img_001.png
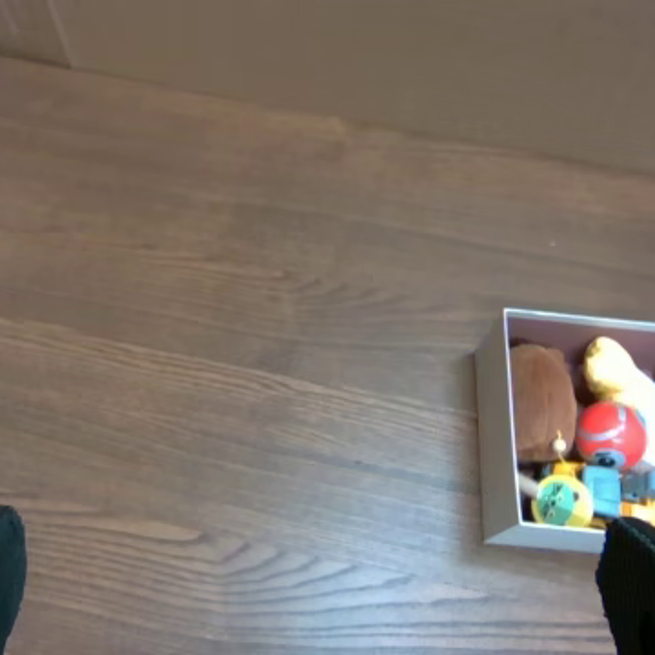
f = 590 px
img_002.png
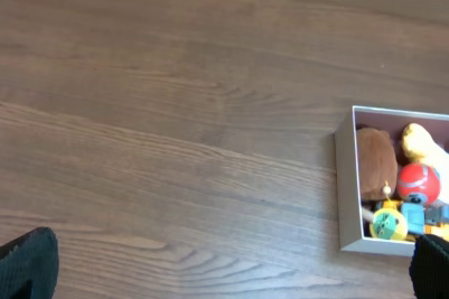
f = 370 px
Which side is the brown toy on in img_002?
right

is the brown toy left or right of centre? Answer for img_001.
right

